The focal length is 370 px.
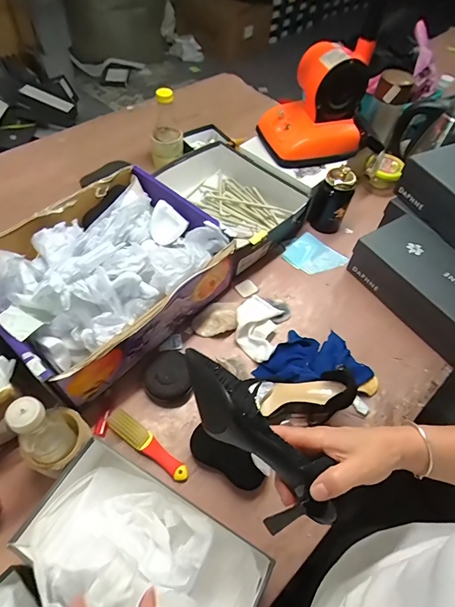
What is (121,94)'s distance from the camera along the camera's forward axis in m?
2.368

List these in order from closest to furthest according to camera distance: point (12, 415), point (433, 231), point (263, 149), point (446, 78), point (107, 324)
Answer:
point (12, 415) → point (107, 324) → point (433, 231) → point (263, 149) → point (446, 78)

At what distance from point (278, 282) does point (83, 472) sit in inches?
20.24

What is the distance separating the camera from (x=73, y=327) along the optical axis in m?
0.629

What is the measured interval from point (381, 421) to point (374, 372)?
3.66 inches

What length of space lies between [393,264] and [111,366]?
56.9 centimetres

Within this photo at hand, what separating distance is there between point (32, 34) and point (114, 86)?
1.683ft

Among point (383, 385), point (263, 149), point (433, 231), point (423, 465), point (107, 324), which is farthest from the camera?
point (263, 149)

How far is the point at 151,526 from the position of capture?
48.9cm

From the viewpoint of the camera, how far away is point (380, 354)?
2.376ft

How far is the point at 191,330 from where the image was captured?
2.405 feet

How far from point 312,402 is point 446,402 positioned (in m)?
0.649

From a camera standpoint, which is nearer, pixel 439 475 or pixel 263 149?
pixel 439 475

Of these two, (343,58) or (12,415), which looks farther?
(343,58)

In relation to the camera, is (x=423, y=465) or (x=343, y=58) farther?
(x=343, y=58)

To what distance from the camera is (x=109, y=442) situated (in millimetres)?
612

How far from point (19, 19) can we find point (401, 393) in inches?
106.14

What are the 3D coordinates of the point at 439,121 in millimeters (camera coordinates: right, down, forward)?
(550, -473, 957)

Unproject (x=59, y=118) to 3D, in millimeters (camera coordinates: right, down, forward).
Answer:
(-950, -1045, 2084)

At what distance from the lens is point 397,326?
759 mm

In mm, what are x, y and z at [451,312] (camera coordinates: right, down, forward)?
(413, 16, 679)

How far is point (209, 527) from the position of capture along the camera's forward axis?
46.9cm

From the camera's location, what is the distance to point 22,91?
1988 millimetres
